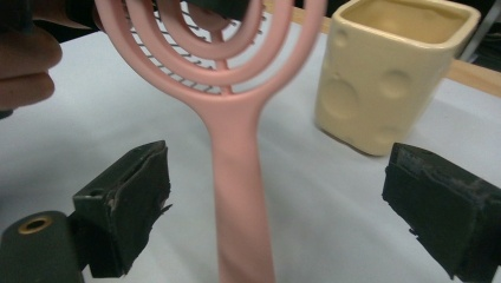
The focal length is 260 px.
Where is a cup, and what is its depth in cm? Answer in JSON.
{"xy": [397, 39], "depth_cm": 15.8}
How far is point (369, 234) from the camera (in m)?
0.187
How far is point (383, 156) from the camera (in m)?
0.235
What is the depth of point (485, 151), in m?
0.235
